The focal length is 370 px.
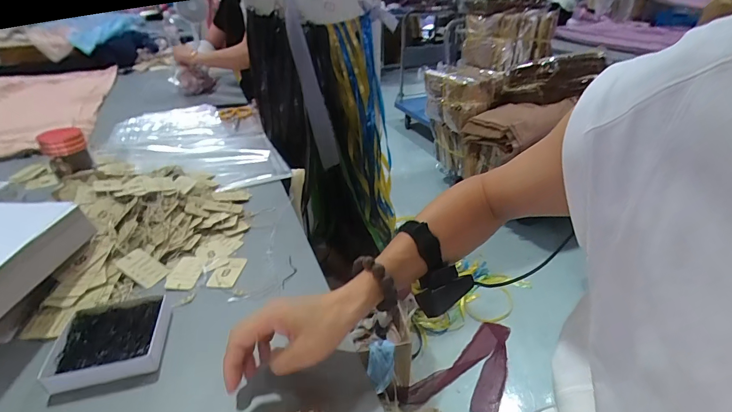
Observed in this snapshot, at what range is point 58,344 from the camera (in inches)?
16.70

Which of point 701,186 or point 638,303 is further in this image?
point 638,303

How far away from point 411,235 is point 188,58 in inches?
52.14

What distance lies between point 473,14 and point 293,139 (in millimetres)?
1456

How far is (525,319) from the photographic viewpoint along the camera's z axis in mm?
1331

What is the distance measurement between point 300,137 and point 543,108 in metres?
1.112

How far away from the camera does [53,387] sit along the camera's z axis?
0.385m

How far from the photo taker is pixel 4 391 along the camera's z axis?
1.298ft

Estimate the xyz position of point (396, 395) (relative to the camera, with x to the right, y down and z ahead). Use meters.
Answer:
(0.081, 0.500, 0.985)

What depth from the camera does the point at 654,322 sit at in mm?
239

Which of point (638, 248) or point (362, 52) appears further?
point (362, 52)

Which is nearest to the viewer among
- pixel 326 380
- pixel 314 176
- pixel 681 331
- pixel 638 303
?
pixel 681 331

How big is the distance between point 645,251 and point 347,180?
906 millimetres

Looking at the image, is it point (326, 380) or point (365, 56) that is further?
point (365, 56)

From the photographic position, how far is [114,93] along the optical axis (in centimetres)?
129.8

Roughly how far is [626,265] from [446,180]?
2.035 metres

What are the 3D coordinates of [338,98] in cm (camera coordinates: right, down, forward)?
(-7.0, -27.6, 96.2)

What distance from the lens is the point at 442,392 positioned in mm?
1107

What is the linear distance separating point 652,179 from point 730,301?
0.248ft

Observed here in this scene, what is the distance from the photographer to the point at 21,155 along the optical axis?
0.909 metres

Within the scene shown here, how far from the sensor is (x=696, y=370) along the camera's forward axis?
0.220 metres

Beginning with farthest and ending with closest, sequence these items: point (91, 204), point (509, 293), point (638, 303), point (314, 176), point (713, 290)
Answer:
point (509, 293), point (314, 176), point (91, 204), point (638, 303), point (713, 290)

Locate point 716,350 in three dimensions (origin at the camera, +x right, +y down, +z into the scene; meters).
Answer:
(0.194, 0.080, 0.207)
